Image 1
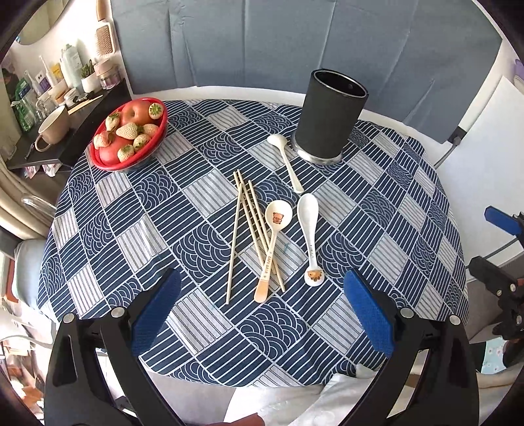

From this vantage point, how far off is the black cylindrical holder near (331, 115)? The camera is 27.3 cm from the black cylindrical holder near (331, 115).
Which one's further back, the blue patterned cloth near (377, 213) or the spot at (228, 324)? It's the blue patterned cloth near (377, 213).
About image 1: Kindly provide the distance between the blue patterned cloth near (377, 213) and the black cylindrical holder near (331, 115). approx 20.0 cm
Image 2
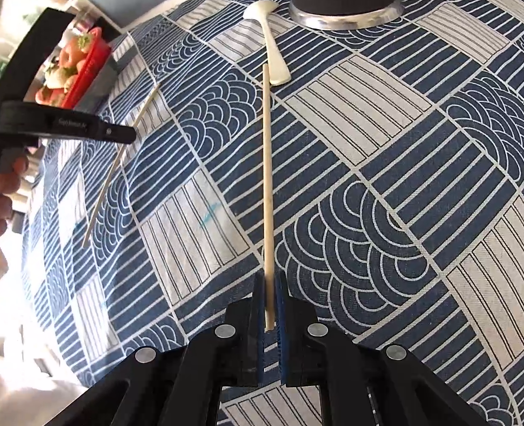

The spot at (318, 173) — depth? 14.5 cm from the camera.
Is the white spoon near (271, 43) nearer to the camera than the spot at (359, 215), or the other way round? The spot at (359, 215) is closer to the camera.
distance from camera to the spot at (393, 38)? Somewhere near 14.9 cm.
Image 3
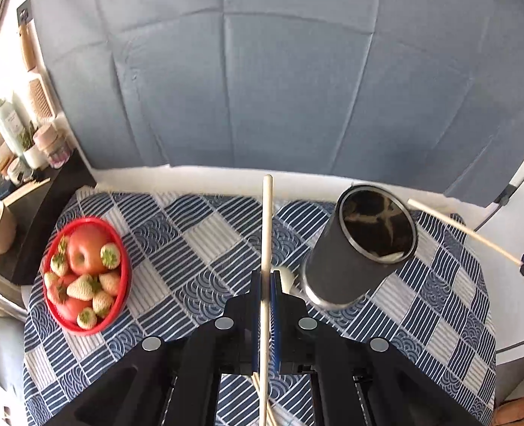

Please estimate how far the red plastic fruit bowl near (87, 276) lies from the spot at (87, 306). 4.0 cm
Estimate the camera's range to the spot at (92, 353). Maybe 23.8 cm.
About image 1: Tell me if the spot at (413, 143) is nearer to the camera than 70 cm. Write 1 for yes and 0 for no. 1
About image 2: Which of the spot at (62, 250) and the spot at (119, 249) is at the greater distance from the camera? The spot at (62, 250), I'd say.
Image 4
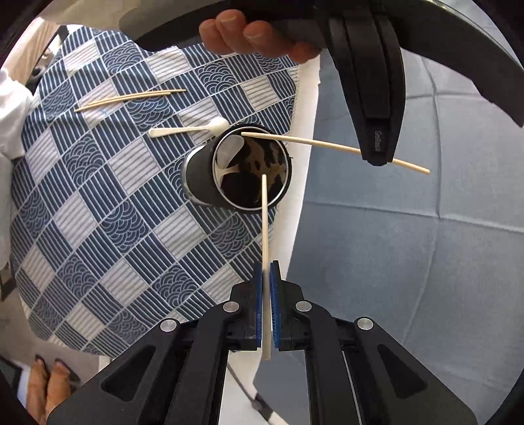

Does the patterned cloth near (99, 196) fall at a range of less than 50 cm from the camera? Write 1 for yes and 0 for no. 1
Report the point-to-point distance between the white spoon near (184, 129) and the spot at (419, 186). ~39.4 cm
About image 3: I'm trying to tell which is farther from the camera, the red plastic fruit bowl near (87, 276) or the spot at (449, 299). The spot at (449, 299) is further.
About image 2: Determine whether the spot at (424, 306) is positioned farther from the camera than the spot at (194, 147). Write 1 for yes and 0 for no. 0
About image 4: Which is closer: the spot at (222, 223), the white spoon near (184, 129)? It looks like the white spoon near (184, 129) is nearer.
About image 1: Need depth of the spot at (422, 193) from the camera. I'd say 37.8 cm.
